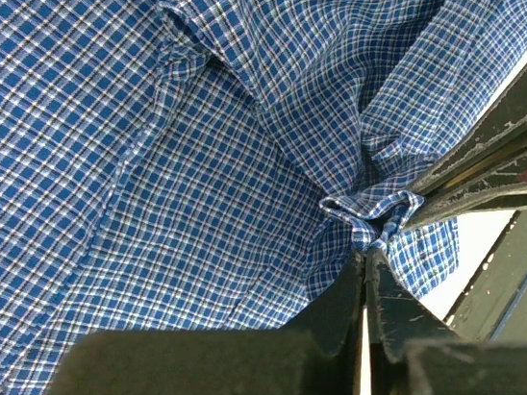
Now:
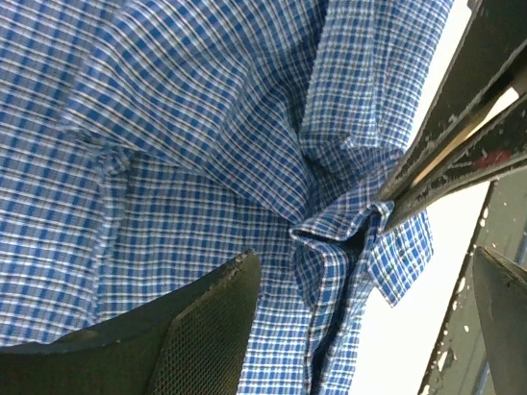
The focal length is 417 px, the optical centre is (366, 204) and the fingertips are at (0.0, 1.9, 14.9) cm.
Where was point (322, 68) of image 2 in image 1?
[412, 57]
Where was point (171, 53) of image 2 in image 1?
out of view
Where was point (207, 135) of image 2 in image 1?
[288, 75]
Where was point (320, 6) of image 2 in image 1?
out of view
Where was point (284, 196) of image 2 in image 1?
[333, 173]
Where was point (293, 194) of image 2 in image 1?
[344, 175]
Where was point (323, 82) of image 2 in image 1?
[407, 70]
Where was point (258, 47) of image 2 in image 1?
[365, 9]
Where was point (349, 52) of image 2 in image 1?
[444, 50]
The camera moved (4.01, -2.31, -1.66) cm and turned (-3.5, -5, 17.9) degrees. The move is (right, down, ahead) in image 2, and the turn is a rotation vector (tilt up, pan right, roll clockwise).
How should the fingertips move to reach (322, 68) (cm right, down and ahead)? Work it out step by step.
Same point in image 1: (412, 57)
Lens distortion: small
With the camera's turn undone = (412, 57) rotated by (3.5, 5, -17.9) degrees = (397, 14)
Shift in x = 397 - 322 = 75 px
Pixels from centre = 397 - 366 = 31 px
Depth = (focal length * move right - pixels from centre * move ahead) / shift = (417 * 4.01 - 31 * (-1.66)) / 75 = (1672.17 - (-51.46)) / 75 = 1723.63 / 75 = 23.0 cm
Right of the camera = (x - centre x) * depth / focal length = (322 - 366) * 23.0 / 417 = -2.4 cm
Down from the camera = (y - centre y) * depth / focal length = (68 - 204) * 23.0 / 417 = -7.5 cm
From the fingertips = (right, down, depth) - fingertips = (-2.4, -7.5, 23.0) - (0.0, 1.9, 14.9) = (-2.4, -9.4, 8.1) cm
Would the fingertips close on that exact spot? no
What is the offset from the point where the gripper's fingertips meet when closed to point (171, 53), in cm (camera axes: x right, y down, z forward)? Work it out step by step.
Same point in image 1: out of view, so can't triangulate
Depth by eye ~ 17.3 cm
Right of the camera ~ -8.2 cm
Down from the camera ~ -6.4 cm
From the fingertips = (right, down, depth) - fingertips = (-8.2, -6.4, 17.3) - (0.0, 1.9, 14.9) = (-8.2, -8.3, 2.4) cm
Would the fingertips close on that exact spot? no
